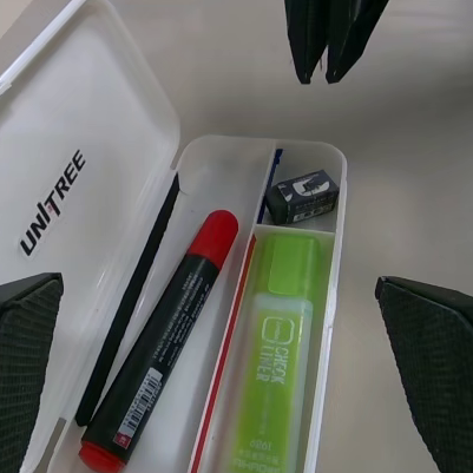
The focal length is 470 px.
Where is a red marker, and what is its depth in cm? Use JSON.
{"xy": [113, 432], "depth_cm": 18.6}
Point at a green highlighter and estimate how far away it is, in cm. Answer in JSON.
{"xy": [257, 470], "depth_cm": 17.0}
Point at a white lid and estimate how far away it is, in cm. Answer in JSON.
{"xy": [81, 104], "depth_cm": 22.1}
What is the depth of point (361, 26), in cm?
17.3
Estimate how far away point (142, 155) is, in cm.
27.0
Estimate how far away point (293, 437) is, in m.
0.175
